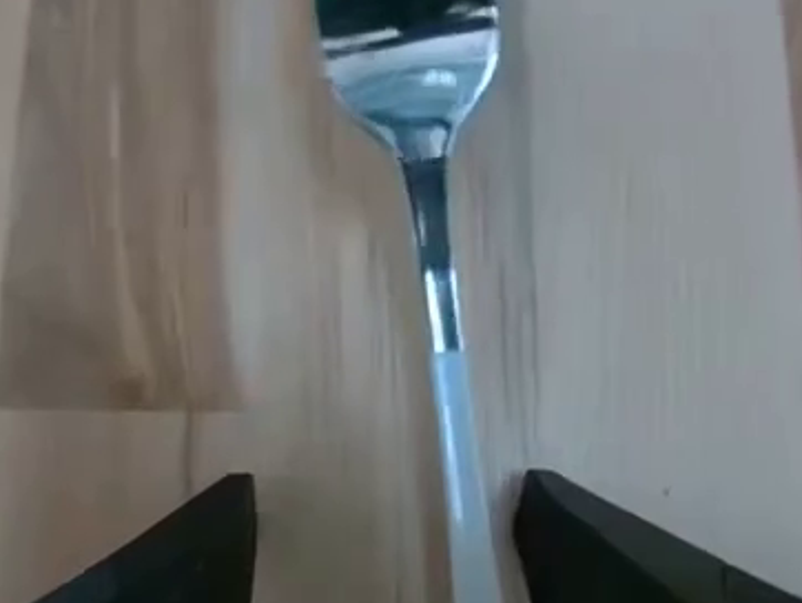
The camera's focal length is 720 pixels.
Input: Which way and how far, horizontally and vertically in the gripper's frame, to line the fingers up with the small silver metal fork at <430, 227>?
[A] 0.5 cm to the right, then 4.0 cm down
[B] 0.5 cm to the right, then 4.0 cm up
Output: B
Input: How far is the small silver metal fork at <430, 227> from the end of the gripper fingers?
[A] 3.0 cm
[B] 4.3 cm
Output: B
